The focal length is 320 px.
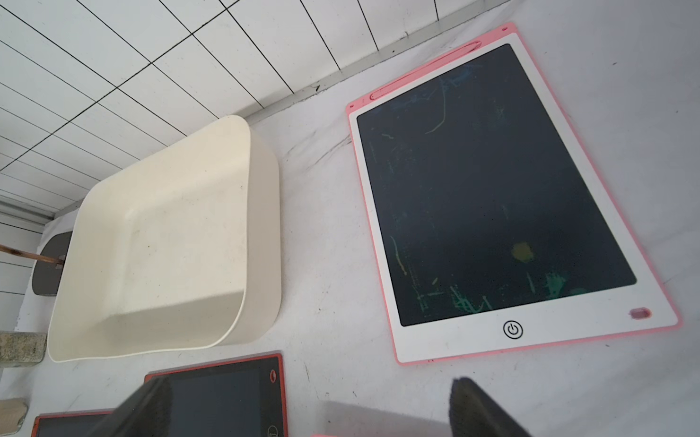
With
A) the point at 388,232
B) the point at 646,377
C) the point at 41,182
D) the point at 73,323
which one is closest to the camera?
the point at 646,377

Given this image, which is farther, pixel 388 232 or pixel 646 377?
pixel 388 232

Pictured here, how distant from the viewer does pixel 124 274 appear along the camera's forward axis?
479mm

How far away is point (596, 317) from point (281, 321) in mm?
271

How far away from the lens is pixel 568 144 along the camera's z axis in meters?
0.29

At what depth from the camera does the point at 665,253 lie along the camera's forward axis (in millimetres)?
252

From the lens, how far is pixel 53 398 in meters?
0.47

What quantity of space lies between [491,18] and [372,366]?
14.13 inches

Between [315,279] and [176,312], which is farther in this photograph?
[176,312]

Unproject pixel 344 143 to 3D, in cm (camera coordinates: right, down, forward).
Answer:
(-1.0, -8.6, 39.0)

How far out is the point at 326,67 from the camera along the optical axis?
442 mm

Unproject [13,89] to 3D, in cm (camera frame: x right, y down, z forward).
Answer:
(-48.6, -17.4, 39.5)

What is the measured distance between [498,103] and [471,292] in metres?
0.17

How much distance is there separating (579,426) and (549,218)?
0.452 feet

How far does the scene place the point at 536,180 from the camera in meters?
0.29

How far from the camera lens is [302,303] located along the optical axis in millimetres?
344

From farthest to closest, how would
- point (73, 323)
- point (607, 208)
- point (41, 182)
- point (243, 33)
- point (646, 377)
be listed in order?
point (41, 182) → point (73, 323) → point (243, 33) → point (607, 208) → point (646, 377)

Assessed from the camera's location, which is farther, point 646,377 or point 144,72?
point 144,72

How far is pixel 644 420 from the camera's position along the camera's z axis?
22.8 cm

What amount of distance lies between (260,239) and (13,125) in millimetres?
501

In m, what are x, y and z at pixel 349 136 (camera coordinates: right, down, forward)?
(-0.004, -0.094, 0.389)

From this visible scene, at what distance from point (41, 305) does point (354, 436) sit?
69.6 cm

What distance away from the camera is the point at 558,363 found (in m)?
0.25
